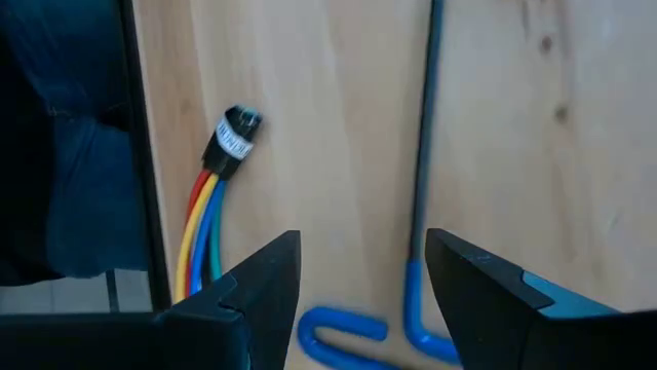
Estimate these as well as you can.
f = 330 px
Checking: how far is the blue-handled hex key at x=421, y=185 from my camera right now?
Approximately 14.3 cm
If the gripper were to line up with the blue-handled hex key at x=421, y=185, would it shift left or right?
Right
